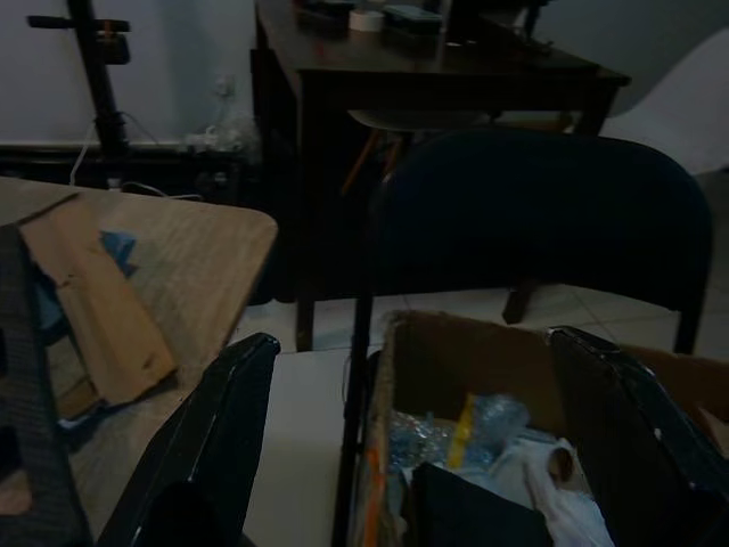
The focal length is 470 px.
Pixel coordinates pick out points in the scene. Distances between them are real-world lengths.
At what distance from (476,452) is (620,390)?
48.2 cm

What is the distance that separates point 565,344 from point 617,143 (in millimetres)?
556

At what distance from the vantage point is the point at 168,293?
291 mm

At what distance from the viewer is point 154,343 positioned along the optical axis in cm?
24.0

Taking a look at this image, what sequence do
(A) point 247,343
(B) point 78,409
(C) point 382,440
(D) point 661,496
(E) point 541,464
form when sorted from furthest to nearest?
(E) point 541,464, (C) point 382,440, (B) point 78,409, (A) point 247,343, (D) point 661,496

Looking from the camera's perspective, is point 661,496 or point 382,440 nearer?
point 661,496

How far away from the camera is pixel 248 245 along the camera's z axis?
0.338 meters

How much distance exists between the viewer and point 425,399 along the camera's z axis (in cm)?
57.0

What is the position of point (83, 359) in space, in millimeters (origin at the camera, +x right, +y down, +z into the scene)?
(-143, 42, 233)

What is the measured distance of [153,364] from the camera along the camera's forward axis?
234 mm

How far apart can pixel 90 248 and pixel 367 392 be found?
0.403 m

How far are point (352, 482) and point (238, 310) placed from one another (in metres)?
0.483

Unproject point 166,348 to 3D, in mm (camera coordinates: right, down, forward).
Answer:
(-104, 37, 239)

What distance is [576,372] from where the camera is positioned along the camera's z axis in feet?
0.317

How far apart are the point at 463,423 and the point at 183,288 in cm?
36.5

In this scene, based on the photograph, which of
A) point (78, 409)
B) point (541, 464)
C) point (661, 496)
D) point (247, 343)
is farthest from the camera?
point (541, 464)

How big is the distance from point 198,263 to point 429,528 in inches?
10.77

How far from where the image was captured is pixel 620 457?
0.080 m

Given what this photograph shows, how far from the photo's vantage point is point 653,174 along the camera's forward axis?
0.562 metres

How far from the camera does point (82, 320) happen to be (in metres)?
0.247

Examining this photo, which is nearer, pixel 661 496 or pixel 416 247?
pixel 661 496

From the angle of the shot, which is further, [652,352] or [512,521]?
[652,352]

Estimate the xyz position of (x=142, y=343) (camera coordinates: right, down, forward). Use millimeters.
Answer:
(-116, 35, 240)
